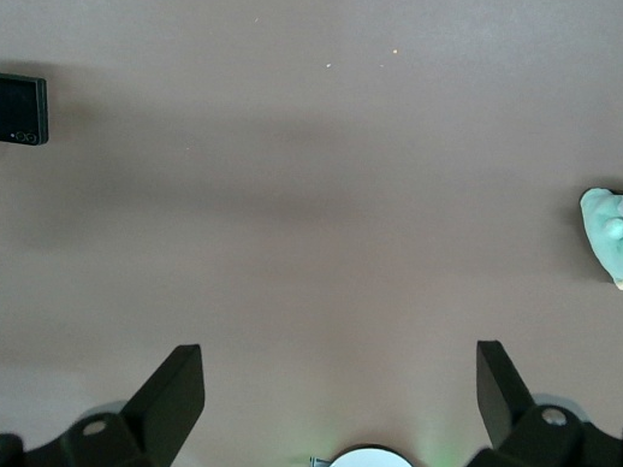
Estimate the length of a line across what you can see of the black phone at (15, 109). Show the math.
Real size ≈ 8.4 cm
Opposite edges: (15, 75), (15, 142)
Size in the image = 142 - 75 = 67 px
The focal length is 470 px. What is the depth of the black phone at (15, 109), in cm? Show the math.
Depth = focal length × real size / size in the image = 470 × 8.4 / 67 = 58.9 cm
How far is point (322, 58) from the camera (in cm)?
54.9
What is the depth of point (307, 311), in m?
0.634
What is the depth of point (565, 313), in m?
0.617
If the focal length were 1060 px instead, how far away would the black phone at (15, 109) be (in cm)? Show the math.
Depth = focal length × real size / size in the image = 1060 × 8.4 / 67 = 132.9 cm
